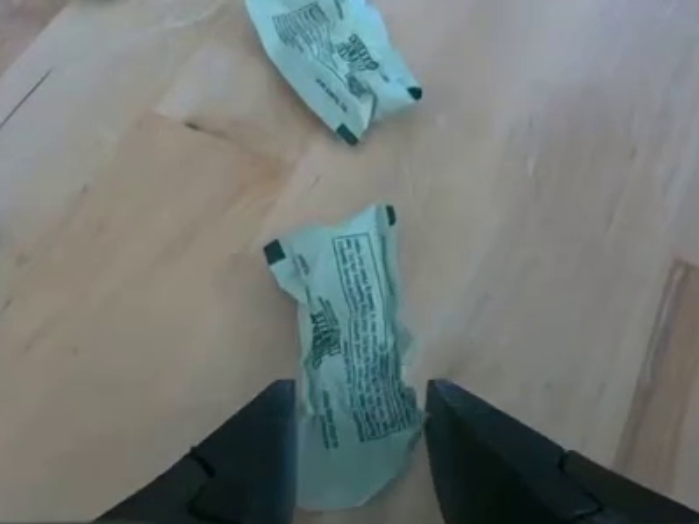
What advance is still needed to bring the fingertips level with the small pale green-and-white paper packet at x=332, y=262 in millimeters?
22 millimeters
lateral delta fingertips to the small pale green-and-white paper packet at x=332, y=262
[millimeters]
8 millimeters to the left
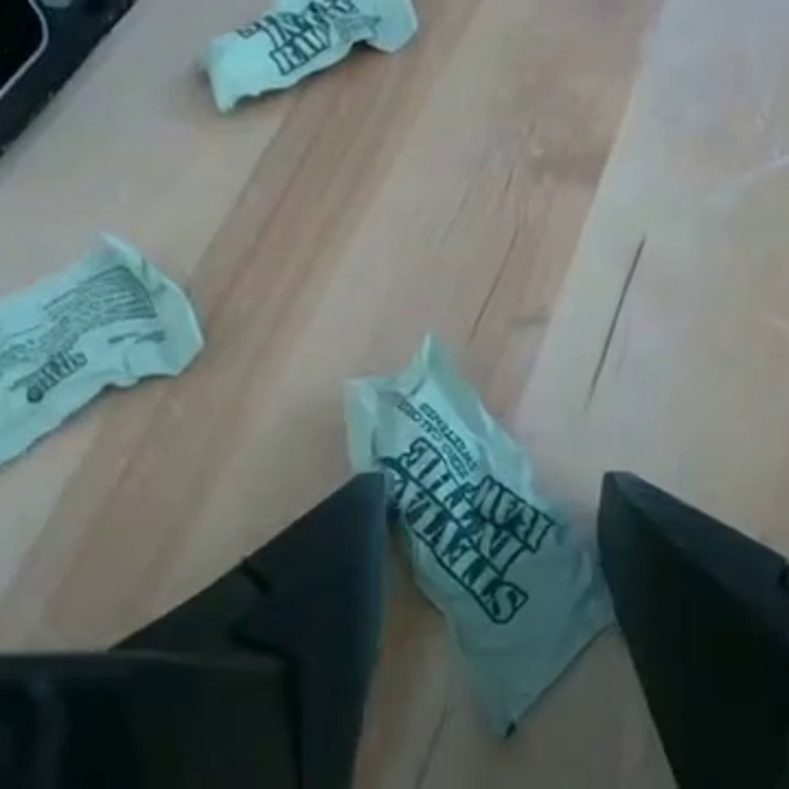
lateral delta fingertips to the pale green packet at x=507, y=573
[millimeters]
1 millimeter to the left
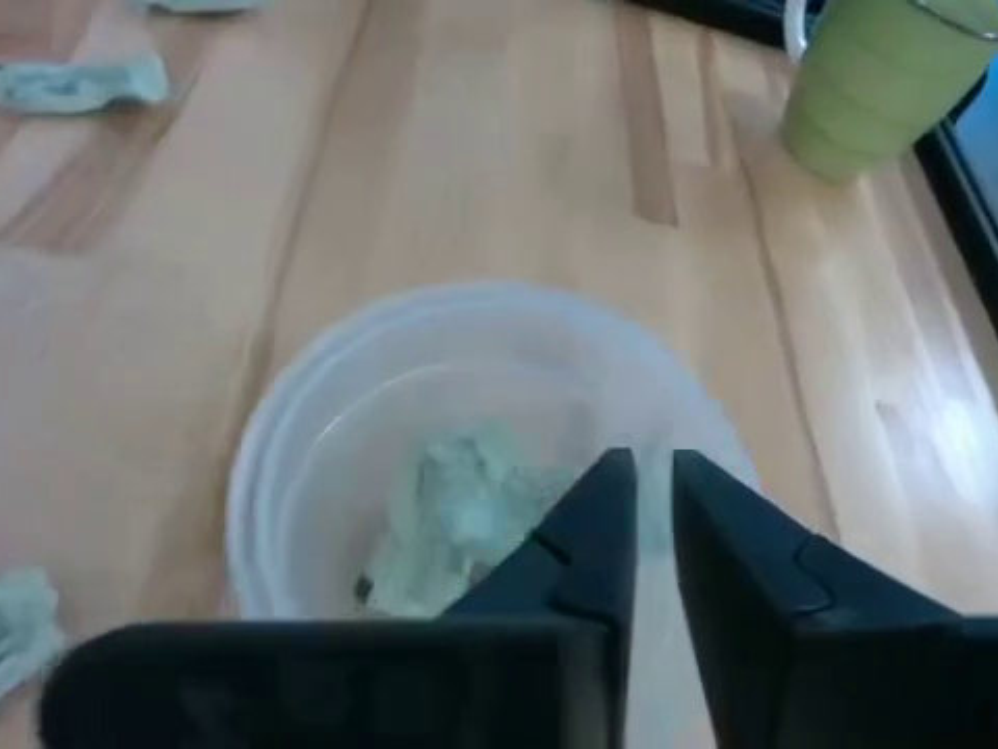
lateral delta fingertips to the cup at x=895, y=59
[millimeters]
129 millimeters to the right
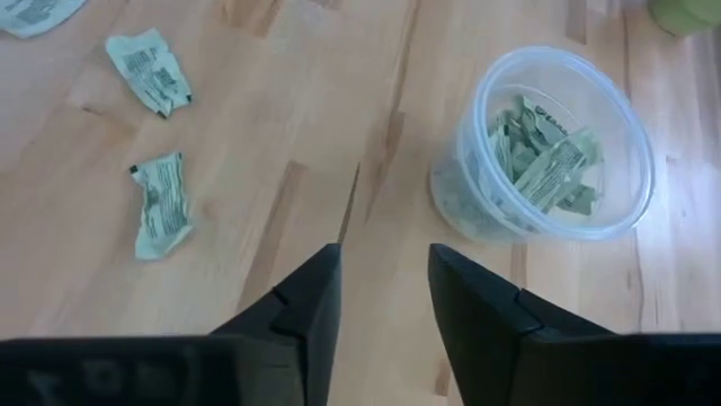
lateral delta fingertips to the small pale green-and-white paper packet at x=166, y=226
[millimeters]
114 millimeters to the left
